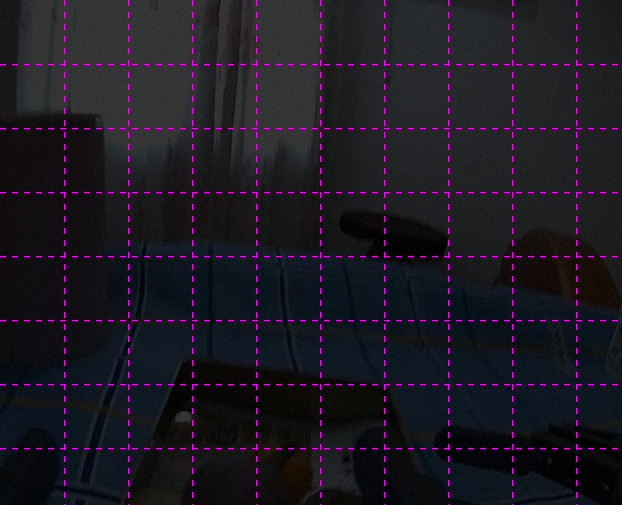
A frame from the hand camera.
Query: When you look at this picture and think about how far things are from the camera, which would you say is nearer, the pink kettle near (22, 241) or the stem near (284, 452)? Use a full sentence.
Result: The nearer to the camera, of the pink kettle near (22, 241) and the stem near (284, 452), is the stem.
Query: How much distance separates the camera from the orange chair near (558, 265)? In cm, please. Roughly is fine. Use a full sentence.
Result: From the viewpoint of this photo, the orange chair near (558, 265) is 138 cm away.
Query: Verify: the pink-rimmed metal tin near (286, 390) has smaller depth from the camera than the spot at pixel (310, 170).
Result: Yep
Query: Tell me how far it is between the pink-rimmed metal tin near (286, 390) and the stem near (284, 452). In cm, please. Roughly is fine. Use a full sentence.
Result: As the crow flies, the pink-rimmed metal tin near (286, 390) to the stem near (284, 452) is 11 cm.
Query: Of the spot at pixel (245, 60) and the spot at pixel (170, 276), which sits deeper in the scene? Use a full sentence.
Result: Of the spot at pixel (245, 60) and the spot at pixel (170, 276), the one sitting further away is the spot at pixel (245, 60).
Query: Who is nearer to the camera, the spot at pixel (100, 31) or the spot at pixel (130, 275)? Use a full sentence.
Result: Looking at the spot at pixel (100, 31) and the spot at pixel (130, 275), what sits nearer the lens is the spot at pixel (130, 275).
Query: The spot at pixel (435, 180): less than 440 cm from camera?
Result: Yep
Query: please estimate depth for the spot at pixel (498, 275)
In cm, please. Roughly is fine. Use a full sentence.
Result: Along the camera's viewing axis, the spot at pixel (498, 275) is 228 cm out.
